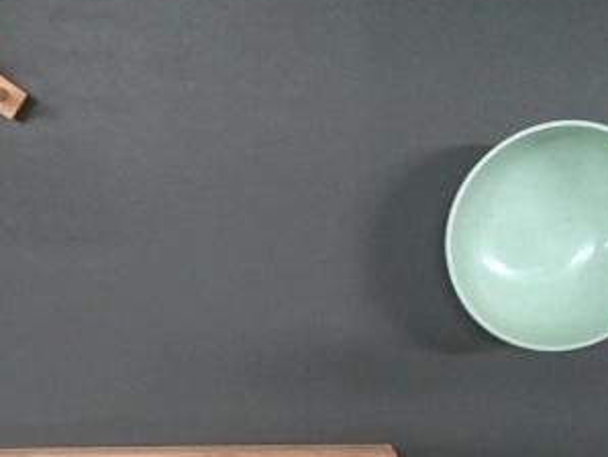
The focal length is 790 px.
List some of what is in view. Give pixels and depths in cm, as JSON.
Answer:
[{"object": "mint bowl", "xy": [560, 233], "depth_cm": 52.3}]

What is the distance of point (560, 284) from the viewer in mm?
522

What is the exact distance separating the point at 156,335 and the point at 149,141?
0.418 feet

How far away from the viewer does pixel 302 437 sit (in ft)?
1.753

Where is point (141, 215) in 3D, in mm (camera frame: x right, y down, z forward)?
(-107, -8, 516)

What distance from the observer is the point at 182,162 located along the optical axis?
51.6cm

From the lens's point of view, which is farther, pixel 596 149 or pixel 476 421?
pixel 476 421

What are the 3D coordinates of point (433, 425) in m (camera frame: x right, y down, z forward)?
(0.088, 0.135, 0.541)

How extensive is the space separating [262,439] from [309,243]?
13.8cm

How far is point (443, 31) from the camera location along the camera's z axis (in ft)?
1.720

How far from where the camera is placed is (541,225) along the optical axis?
0.523m

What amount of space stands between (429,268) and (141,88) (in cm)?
21.9

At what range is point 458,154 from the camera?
1.738 feet

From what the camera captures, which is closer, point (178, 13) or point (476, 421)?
point (178, 13)

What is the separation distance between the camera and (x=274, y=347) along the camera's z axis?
0.529m

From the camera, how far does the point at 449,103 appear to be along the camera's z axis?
1.730 ft

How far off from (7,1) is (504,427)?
1.410 ft
